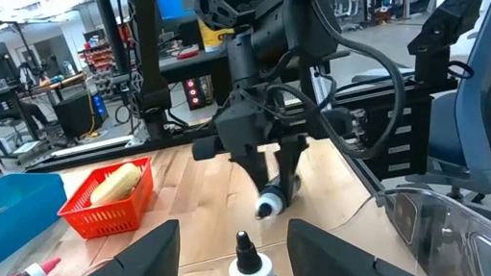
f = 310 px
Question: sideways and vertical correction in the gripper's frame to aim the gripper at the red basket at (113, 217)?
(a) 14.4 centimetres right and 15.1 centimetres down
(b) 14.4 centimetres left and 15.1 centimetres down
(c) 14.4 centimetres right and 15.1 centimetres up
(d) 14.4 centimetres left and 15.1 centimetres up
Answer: b

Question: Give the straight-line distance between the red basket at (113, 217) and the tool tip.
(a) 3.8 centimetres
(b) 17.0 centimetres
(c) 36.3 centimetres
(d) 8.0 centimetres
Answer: c

